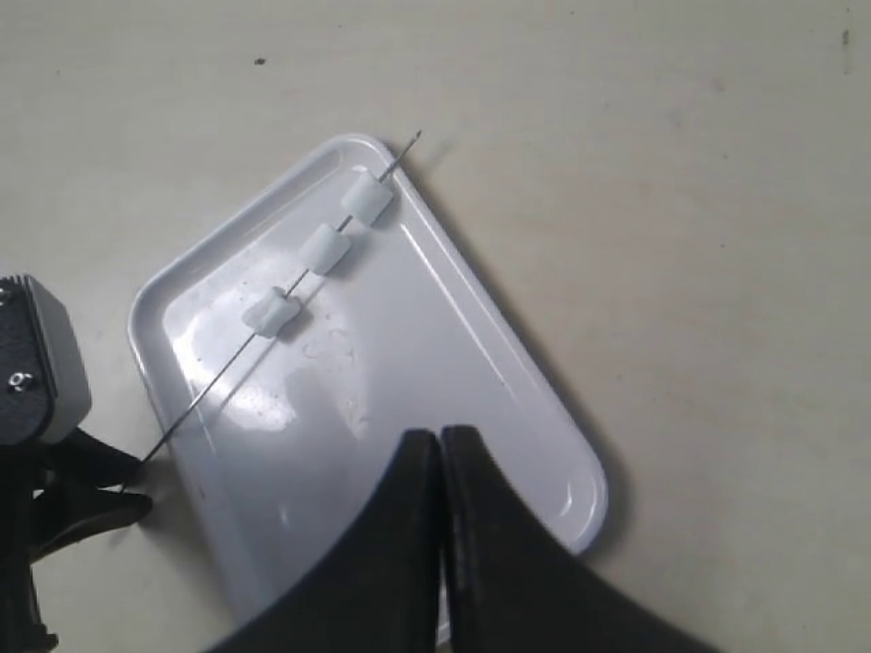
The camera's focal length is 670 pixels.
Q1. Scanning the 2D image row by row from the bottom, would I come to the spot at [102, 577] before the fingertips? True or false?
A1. true

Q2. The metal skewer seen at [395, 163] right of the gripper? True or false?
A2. false

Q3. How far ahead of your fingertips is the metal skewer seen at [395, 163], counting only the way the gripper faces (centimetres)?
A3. about 27.5 cm

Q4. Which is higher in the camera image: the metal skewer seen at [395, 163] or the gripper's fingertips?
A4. the metal skewer seen at [395, 163]

